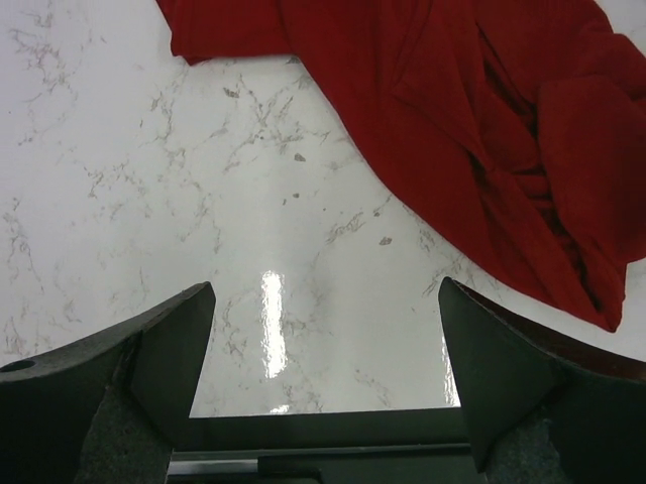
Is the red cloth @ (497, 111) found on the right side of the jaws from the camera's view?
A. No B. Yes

B

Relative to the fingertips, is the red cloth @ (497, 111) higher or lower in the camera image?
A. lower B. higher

B

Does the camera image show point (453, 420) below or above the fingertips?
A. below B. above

A

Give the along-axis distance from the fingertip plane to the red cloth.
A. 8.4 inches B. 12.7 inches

A

